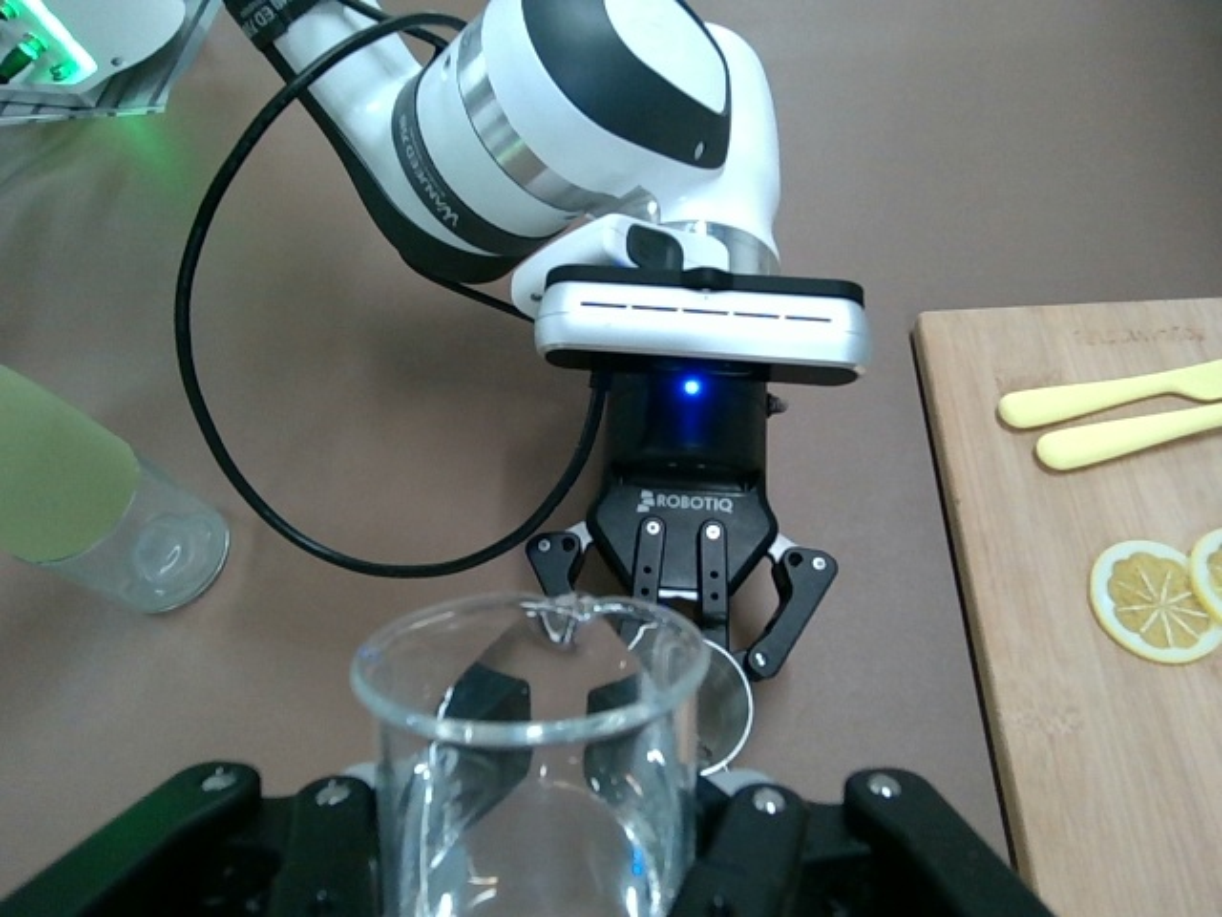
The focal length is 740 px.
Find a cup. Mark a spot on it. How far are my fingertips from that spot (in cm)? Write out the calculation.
Where the fingertips would meet: at (567, 730), depth ≈ 16.4 cm
Cup: at (520, 803), depth ≈ 10.9 cm
Forward = object depth - fingertip depth = 10.9 - 16.4 = -5.5 cm
Right of the fingertips ≈ -0.3 cm
Down from the fingertips ≈ -0.9 cm
Straight-line distance = √(forward² + right² + down²) = √((-5.5)² + (-0.3)² + (-0.9)²) = 5.6 cm
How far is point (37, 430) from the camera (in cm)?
31.9
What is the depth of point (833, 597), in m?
0.386
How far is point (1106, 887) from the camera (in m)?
0.300
